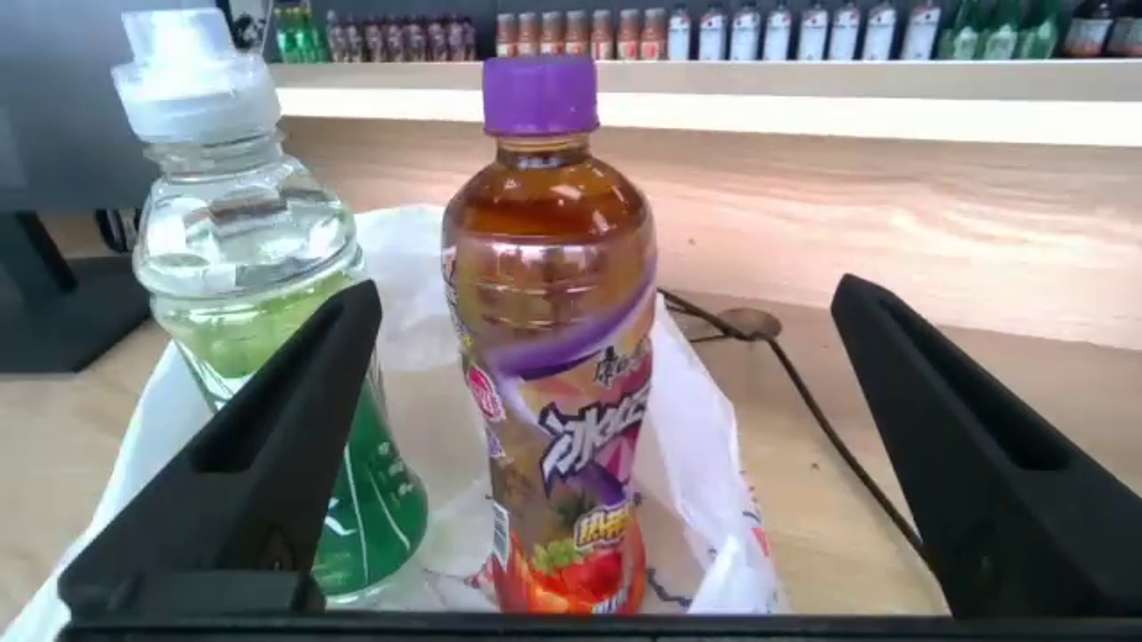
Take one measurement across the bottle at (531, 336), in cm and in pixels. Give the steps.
Real size ≈ 5.1 cm
Edges: (461, 336), (646, 336)
Size in pixels = 646 - 461 = 185 px
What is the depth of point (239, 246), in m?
0.166
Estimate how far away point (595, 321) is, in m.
0.150
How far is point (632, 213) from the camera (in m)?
0.151
